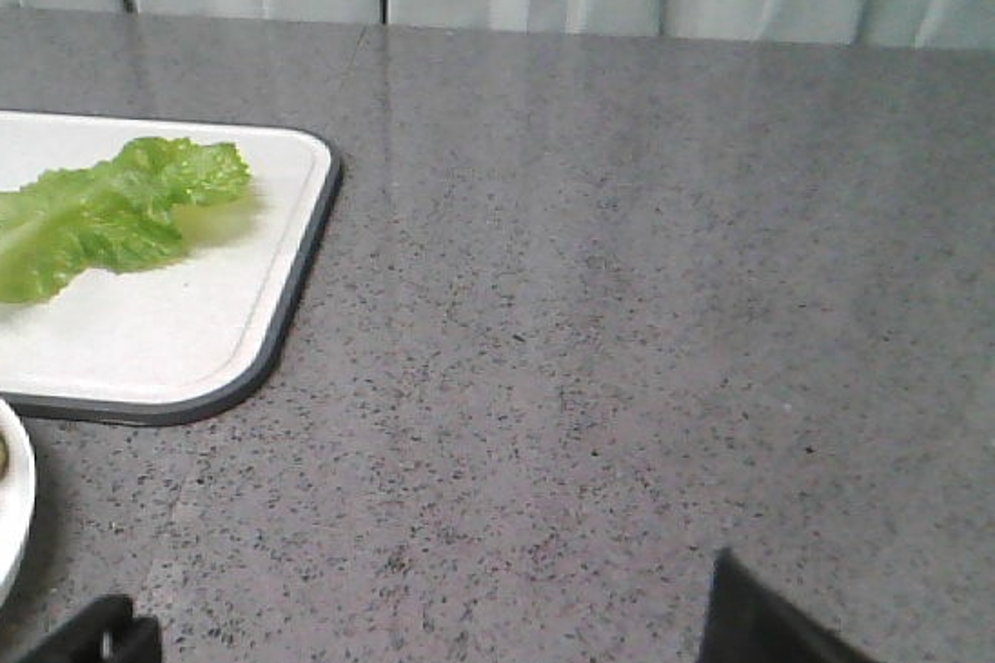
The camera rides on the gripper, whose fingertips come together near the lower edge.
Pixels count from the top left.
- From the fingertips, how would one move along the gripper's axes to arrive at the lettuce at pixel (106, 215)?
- 14.9 centimeters to the left, 0.7 centimeters up, 33.3 centimeters forward
